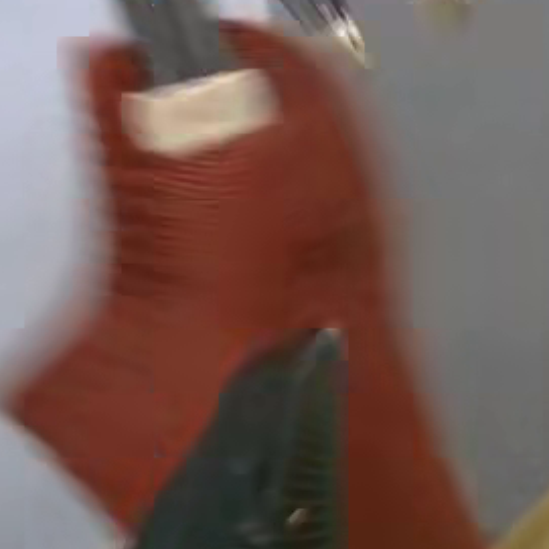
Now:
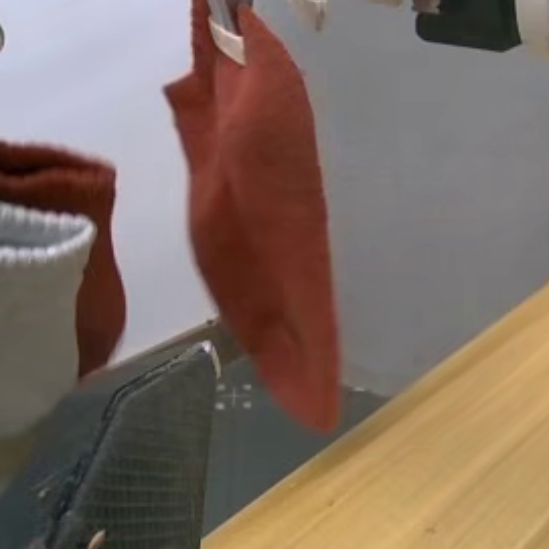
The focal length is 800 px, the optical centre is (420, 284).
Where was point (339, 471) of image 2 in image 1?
out of view
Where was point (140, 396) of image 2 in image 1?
on the gripper
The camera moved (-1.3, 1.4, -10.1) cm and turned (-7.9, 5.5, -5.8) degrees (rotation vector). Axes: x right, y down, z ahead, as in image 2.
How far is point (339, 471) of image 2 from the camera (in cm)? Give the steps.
Same point in image 1: out of view, so can't triangulate
Estimated depth ≈ 39.6 cm
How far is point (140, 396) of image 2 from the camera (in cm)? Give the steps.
Same point in image 1: it moves with the camera, so can't triangulate
Estimated depth ≈ 8.2 cm
